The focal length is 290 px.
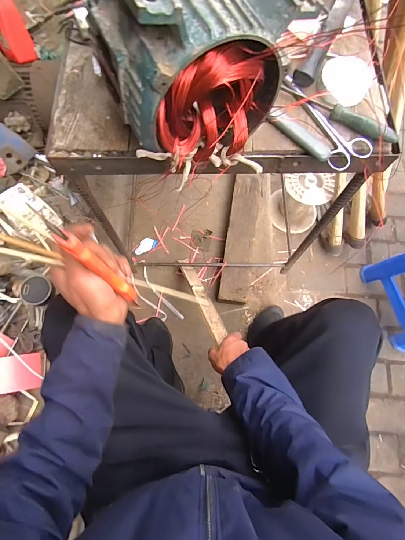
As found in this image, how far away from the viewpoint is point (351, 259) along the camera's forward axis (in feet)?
4.138

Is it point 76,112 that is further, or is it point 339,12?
point 339,12

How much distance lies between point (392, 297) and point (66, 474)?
119.6cm

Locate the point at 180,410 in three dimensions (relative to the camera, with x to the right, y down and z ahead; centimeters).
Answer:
(-3.6, 23.4, 48.5)

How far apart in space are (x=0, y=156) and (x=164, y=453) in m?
0.817

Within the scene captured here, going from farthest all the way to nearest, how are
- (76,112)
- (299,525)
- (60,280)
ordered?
(76,112)
(60,280)
(299,525)

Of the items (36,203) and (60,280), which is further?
(36,203)

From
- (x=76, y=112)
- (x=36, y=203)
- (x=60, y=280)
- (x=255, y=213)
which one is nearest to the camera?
(x=60, y=280)

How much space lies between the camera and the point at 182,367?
931 mm

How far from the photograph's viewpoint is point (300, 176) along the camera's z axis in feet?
3.673

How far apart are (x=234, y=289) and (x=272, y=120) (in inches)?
22.79

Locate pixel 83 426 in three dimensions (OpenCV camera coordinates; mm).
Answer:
(-138, 180, 338)

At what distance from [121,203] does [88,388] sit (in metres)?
0.714

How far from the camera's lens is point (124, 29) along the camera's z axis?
0.287m

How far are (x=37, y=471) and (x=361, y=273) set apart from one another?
50.95 inches

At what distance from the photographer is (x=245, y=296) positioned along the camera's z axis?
935 millimetres

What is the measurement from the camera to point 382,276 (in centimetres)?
115.8

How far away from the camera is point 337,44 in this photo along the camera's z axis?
0.507m

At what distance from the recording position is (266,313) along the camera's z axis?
0.954 m

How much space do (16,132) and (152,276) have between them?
0.565 m

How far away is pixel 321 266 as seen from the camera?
1.255 meters

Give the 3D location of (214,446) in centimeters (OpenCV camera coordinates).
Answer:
(1.8, 27.9, 46.2)

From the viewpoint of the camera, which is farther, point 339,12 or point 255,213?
point 255,213
